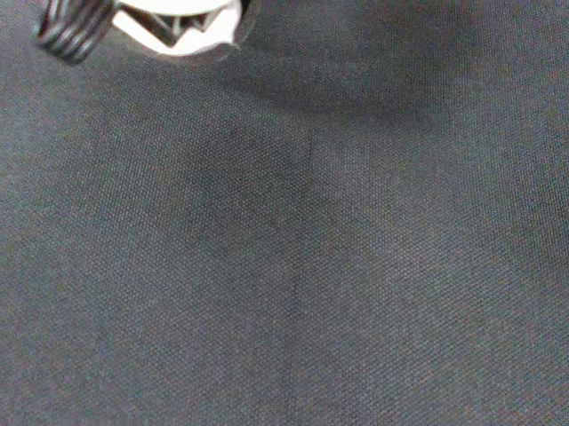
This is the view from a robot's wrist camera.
Query: Guess how far the surface at column 300, row 201 is from the lens. (in cm)
Result: 13.1 cm
Query: How far is the surface at column 238, row 62 from me, looking through this camera? (in cm)
Result: 14.7 cm
Query: How far off is the surface at column 431, row 46 from whoever took this picture? (in cm)
Result: 15.4 cm
Query: Under 6.8 cm from the camera, the surface at column 326, row 35?
Result: Nope
Query: What's the spatial distance between the surface at column 27, row 259 and the surface at column 272, row 275? (in cm)
Result: 5.4 cm
Query: Camera distance of the surface at column 272, row 275? (in cm)
Result: 12.3 cm
